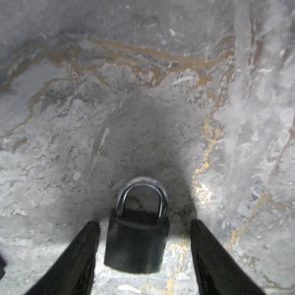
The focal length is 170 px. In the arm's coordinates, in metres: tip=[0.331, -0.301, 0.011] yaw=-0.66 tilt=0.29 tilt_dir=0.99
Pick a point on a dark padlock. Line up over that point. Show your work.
Dark padlock: pixel (136, 245)
Where the gripper would land: (143, 233)
Gap right in the picture ≈ -0.003 m
Gap up in the picture ≈ 0.001 m
Picture right, in the arm's axes = (cos(yaw), sin(yaw)) = (cos(-0.66), sin(-0.66)) = (0.790, -0.613)
Picture up, in the arm's axes = (-sin(yaw), cos(yaw)) = (0.613, 0.790)
Move = gap right × picture right + gap up × picture up = -0.003 × (0.790, -0.613) + 0.001 × (0.613, 0.790) = (-0.002, 0.003) m
New position = tip + move = (0.331, -0.301) + (-0.002, 0.003) = (0.329, -0.298) m
Distance to move = √((-0.002)² + 0.003²) = 0.004 m
Already lined up (within 0.02 m)? 0.004 < 0.02, so yes
